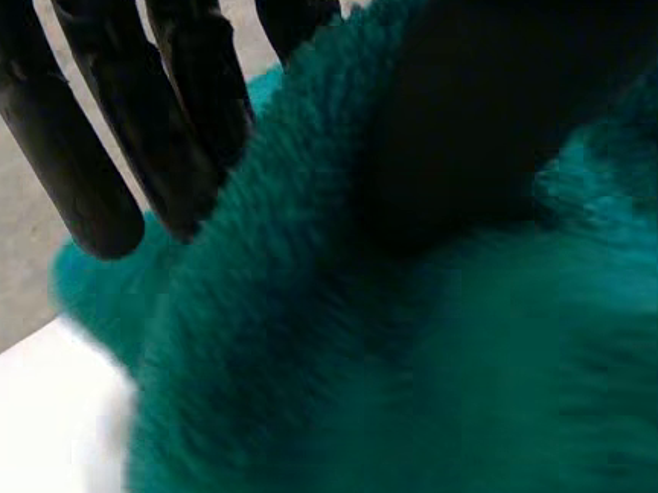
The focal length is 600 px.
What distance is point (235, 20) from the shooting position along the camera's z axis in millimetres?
490

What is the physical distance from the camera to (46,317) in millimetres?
455

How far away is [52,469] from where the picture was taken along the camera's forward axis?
0.246m

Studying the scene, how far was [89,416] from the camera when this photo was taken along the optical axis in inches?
10.93

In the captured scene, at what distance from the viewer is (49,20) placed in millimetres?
425

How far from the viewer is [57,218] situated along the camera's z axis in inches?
17.67

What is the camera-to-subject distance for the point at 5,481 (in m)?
0.255
